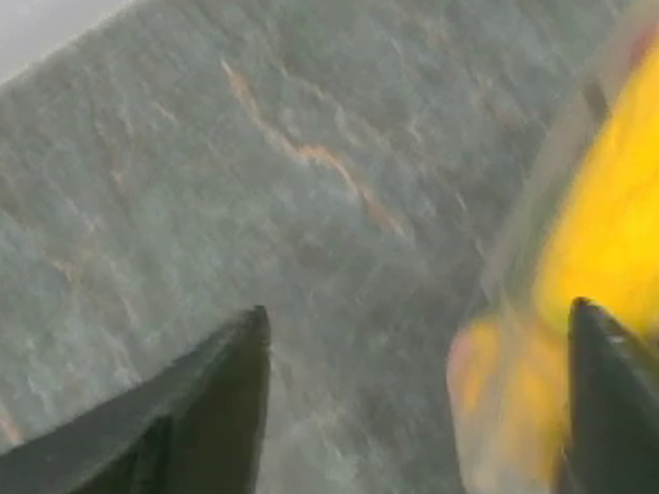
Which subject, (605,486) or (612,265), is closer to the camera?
(605,486)

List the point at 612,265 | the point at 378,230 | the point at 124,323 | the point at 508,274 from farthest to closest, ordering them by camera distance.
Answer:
the point at 124,323, the point at 378,230, the point at 508,274, the point at 612,265

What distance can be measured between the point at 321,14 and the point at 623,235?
352 millimetres

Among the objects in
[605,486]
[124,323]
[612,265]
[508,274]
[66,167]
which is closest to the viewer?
[605,486]

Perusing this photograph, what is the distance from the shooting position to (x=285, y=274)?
0.495 m

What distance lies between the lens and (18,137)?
0.626m

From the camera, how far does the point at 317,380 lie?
1.537ft

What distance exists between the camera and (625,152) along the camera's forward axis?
0.753 ft

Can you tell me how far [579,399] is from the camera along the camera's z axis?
0.133 metres

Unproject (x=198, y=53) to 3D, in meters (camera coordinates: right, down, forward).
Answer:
(-0.085, -0.129, 0.571)

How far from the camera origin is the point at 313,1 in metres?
0.540

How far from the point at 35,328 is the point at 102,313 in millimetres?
53

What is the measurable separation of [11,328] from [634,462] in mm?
539

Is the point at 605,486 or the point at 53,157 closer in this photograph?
the point at 605,486

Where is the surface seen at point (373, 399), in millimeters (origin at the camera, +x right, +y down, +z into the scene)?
(24, 80, 450)

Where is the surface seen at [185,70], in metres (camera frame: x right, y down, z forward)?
(-0.094, -0.117, 0.573)

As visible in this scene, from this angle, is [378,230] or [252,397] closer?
[252,397]

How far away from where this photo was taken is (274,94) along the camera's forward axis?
534 mm

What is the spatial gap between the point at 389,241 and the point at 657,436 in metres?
0.382

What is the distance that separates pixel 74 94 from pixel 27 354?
0.595 ft

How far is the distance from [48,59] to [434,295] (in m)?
0.356

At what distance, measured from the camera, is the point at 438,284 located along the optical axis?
0.451 metres

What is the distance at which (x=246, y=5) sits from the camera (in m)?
0.564
